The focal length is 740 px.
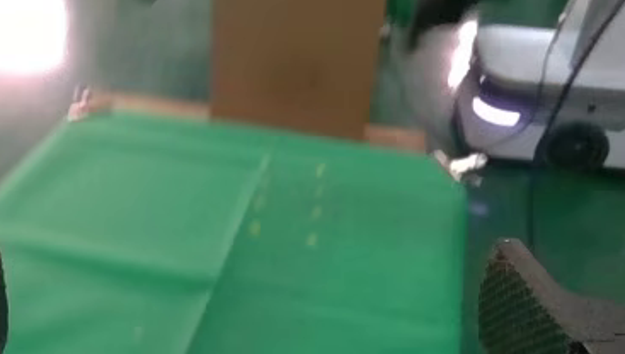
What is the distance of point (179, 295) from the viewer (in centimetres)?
79.5

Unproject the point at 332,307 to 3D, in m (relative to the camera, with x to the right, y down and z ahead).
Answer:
(0.020, 0.144, 0.820)

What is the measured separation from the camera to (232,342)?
0.749 meters

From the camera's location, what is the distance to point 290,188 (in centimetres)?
99.6

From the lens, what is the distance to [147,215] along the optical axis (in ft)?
2.970

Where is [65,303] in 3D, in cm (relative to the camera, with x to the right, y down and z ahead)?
(-26.3, 13.5, 75.6)

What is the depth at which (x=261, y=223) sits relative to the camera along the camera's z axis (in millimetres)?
926

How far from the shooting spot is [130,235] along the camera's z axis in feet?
2.845

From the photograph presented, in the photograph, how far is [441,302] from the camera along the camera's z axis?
2.815 feet

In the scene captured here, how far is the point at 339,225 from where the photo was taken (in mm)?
946

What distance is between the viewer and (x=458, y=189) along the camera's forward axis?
3.488 feet

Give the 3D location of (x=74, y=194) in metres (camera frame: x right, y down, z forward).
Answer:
(-0.305, 0.022, 0.918)
